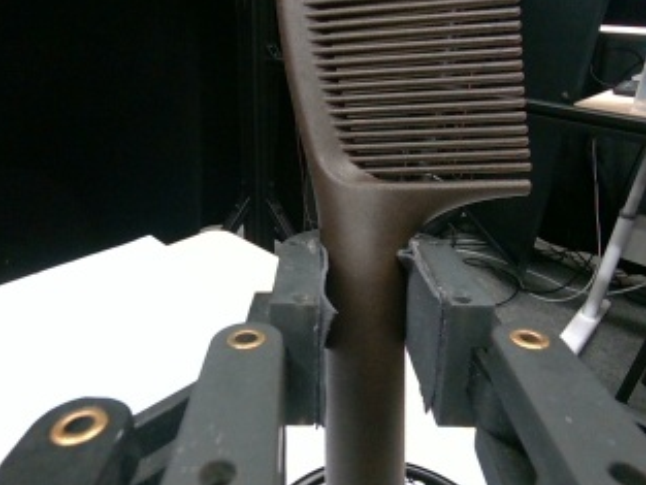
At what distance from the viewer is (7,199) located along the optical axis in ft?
2.66

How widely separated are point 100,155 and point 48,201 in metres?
0.14

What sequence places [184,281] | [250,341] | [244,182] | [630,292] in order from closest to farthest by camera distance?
1. [250,341]
2. [184,281]
3. [244,182]
4. [630,292]

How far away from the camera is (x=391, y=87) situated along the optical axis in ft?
0.32

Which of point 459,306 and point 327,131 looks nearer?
point 459,306

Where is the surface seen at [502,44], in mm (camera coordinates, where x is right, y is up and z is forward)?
(38, 42, 94)

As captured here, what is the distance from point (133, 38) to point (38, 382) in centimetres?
83.1

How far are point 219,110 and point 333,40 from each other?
1291 millimetres

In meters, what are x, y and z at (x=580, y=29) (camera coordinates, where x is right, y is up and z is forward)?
(0.673, 0.555, 1.158)

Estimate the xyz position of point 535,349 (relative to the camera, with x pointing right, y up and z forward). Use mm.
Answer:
(33, -16, 68)

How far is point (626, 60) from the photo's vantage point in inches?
55.99

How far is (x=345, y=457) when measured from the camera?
0.361ft

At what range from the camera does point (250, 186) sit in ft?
4.88

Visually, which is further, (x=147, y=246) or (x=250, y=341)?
(x=147, y=246)

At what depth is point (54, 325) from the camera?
14.58 inches

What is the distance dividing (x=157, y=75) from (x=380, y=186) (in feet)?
3.48

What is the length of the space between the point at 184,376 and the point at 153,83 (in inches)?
34.28

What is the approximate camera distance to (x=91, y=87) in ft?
2.91

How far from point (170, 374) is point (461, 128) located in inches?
11.68

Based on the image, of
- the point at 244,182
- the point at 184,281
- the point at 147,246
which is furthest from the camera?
the point at 244,182

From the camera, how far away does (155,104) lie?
1.03 metres

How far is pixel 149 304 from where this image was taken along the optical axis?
0.40m

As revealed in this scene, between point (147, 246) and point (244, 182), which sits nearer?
point (147, 246)
